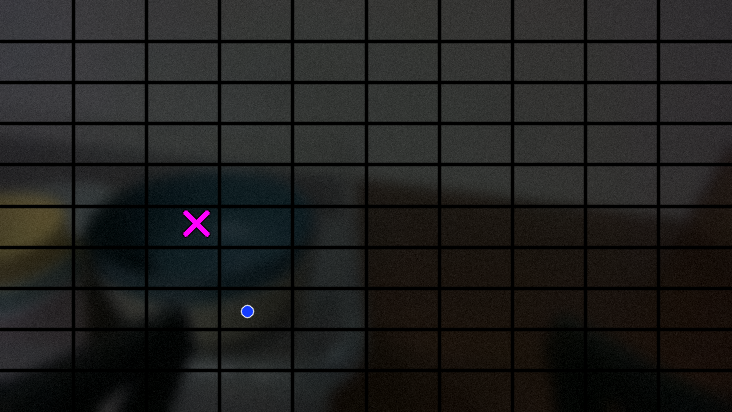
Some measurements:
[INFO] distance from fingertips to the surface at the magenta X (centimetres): 29.8
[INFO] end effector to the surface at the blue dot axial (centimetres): 12.8
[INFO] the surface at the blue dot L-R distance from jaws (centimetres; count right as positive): -7.9
